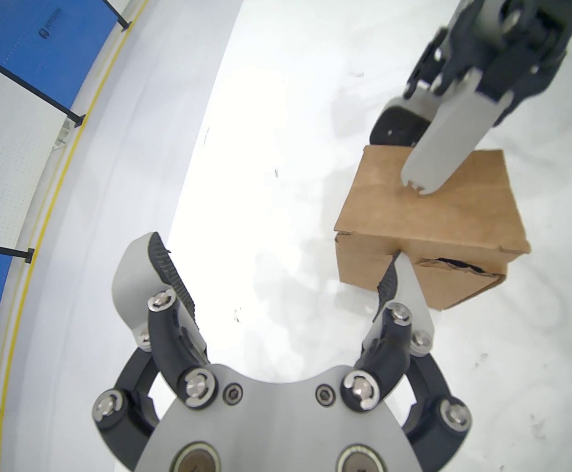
**Question:** What's the range from the camera to the surface at (301, 19)? In m, please. Leave out the unit.
**Answer:** 0.334

**Question:** what is distance of the carton located at (432, 229) to the camera
In m, please. Leave out the unit.
**Answer:** 0.104

**Question:** how far away is the surface at (93, 291) from the camera in this shot
In m, please. Leave out the unit.
**Answer:** 1.317

**Question:** Report the depth value at the surface at (325, 308). In m, please. Leave out the unit.
**Answer:** 0.208

